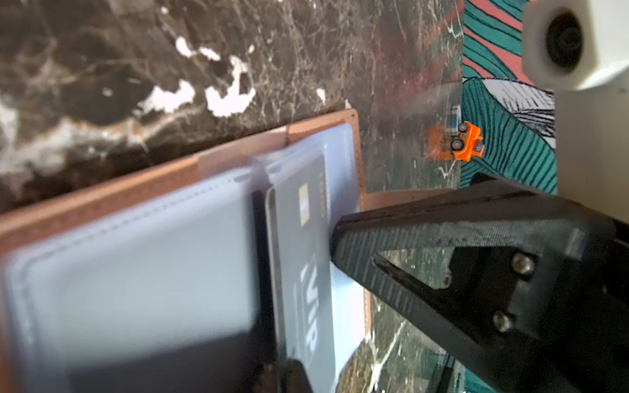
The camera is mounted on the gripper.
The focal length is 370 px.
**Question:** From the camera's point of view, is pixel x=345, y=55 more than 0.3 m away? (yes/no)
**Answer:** No.

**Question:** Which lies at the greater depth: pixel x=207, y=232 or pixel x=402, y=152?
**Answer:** Between pixel x=207, y=232 and pixel x=402, y=152, the object deeper in the scene is pixel x=402, y=152.

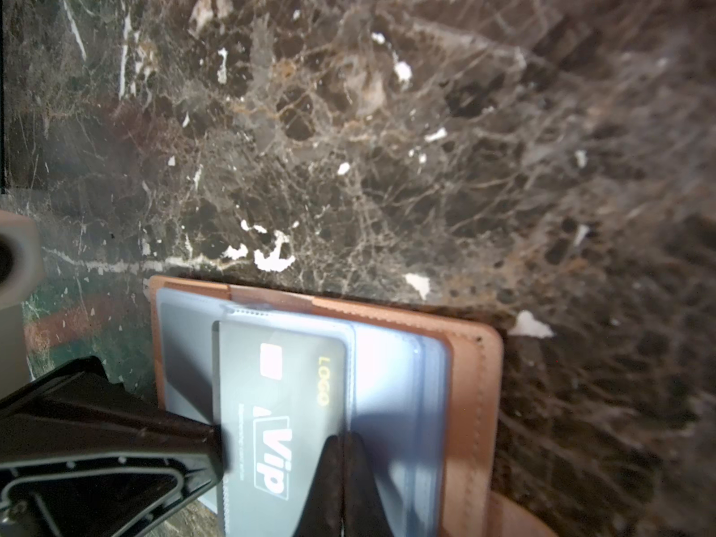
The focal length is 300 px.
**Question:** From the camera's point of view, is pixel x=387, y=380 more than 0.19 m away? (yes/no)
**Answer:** No.

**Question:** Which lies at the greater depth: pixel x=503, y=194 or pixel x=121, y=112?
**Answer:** Between pixel x=503, y=194 and pixel x=121, y=112, the object deeper in the scene is pixel x=121, y=112.

